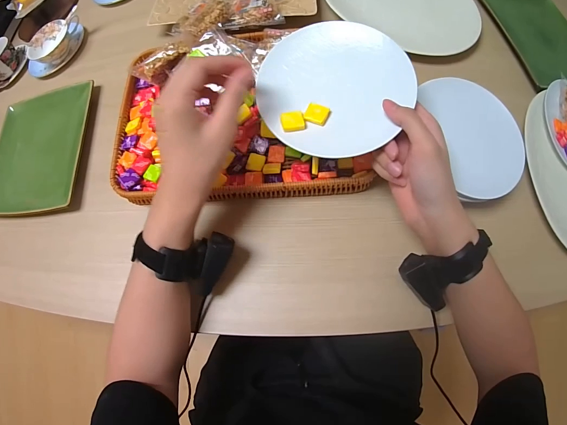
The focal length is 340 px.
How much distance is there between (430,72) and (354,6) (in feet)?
0.565

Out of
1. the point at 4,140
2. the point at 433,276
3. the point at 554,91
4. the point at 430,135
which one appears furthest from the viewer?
the point at 4,140

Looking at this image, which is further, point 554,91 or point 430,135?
point 554,91

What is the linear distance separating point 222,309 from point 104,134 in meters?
0.330

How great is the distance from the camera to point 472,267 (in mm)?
311

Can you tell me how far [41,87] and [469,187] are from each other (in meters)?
0.768

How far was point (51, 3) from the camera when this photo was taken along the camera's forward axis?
0.548 meters

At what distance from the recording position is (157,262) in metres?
0.314

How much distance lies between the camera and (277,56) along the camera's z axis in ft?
1.167

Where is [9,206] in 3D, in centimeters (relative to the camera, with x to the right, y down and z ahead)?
(-45.4, -0.6, 42.0)

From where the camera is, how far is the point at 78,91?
46.5cm

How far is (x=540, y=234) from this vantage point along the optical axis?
38.0cm

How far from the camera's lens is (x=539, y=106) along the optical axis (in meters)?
0.417

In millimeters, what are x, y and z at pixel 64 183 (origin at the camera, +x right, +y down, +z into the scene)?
(-324, -41, 418)

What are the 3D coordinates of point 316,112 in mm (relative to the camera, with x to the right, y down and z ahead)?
(35, -103, 335)

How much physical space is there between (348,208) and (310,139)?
11.7cm

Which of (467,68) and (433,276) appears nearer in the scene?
(433,276)

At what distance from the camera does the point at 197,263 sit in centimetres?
34.3

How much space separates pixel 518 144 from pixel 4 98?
0.968 m

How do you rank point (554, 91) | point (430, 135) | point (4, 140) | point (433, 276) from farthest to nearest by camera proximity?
point (4, 140) > point (554, 91) > point (433, 276) > point (430, 135)

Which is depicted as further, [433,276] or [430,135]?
[433,276]

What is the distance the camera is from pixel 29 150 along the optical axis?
17.19 inches

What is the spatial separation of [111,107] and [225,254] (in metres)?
0.335
